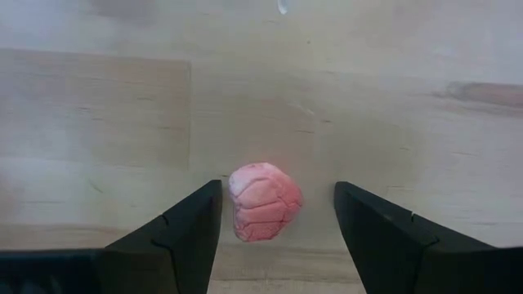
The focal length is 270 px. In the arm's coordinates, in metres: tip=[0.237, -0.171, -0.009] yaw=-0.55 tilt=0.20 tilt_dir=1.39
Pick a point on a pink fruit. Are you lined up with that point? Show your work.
Pink fruit: at (265, 193)
Where the gripper would land: (286, 192)
Offset right in the picture ≈ -0.008 m
Offset up in the picture ≈ 0.003 m
Picture right, in the arm's axes = (cos(yaw), sin(yaw)) = (cos(-0.55), sin(-0.55)) = (0.853, -0.523)
Picture up, in the arm's axes = (-sin(yaw), cos(yaw)) = (0.523, 0.853)
Move = offset right × picture right + offset up × picture up = -0.008 × (0.853, -0.523) + 0.003 × (0.523, 0.853) = (-0.005, 0.007) m
Target = tip + move = (0.237, -0.171) + (-0.005, 0.007) = (0.232, -0.164) m
Distance to move = √((-0.005)² + 0.007²) = 0.009 m
Lined up (within 0.02 m)? 0.009 < 0.02, so yes
